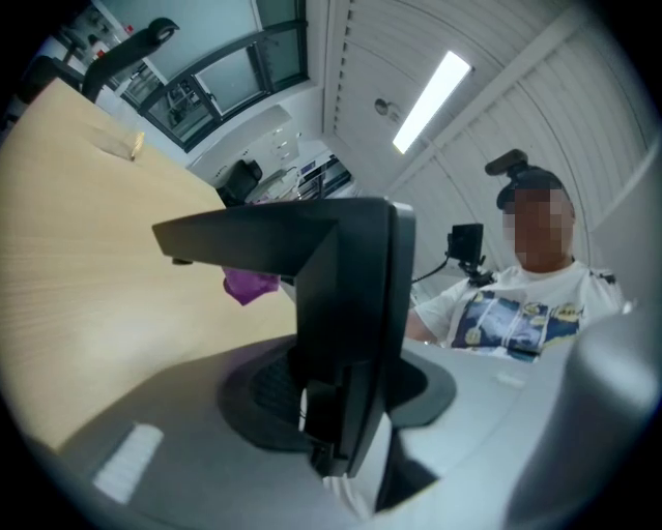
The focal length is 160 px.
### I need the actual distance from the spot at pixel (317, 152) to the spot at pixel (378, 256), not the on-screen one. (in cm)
397.9 cm

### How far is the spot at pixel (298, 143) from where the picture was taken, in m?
2.449 m

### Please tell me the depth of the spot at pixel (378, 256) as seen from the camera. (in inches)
2.4 in

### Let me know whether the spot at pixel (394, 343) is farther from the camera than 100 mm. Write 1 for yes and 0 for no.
0

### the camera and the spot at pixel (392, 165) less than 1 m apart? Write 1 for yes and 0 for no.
0

